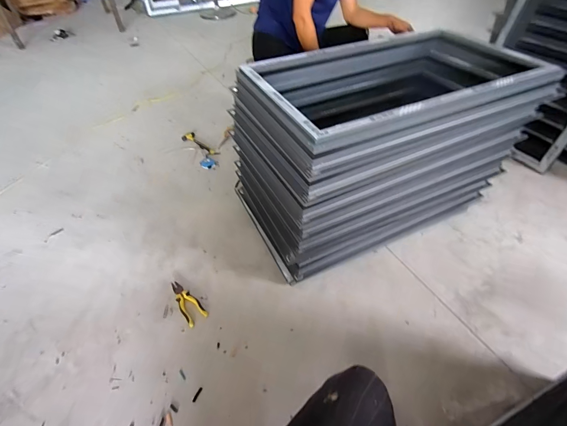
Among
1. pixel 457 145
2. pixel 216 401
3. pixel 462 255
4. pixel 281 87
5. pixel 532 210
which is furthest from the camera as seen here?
pixel 532 210

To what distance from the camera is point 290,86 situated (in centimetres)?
112.1

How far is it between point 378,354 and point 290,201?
54.6cm

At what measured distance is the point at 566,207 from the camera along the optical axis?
150.3cm

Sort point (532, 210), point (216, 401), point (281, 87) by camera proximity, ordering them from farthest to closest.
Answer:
point (532, 210), point (281, 87), point (216, 401)

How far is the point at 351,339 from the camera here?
1023mm

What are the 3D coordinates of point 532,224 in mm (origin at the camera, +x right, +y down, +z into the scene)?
(1049, 46, 1341)

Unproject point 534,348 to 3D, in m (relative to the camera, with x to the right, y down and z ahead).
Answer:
(0.774, 0.415, 0.980)

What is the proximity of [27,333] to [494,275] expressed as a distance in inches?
63.56

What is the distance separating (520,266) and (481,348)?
0.46 m

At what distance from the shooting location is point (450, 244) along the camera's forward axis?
1.27 metres

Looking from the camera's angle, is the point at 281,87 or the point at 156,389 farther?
the point at 281,87

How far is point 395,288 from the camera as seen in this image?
113.8 centimetres

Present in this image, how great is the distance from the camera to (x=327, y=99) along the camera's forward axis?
48.91 inches

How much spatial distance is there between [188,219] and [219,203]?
6.31 inches

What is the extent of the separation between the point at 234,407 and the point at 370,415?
0.60 m

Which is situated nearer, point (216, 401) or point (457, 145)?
point (216, 401)

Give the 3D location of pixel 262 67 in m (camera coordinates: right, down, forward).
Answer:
(-0.068, -0.465, 1.021)

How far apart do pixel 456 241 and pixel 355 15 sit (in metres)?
1.22

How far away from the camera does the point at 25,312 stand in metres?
1.07

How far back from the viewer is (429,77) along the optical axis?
132.7 centimetres

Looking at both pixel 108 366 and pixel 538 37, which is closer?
pixel 108 366

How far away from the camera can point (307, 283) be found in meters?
1.17
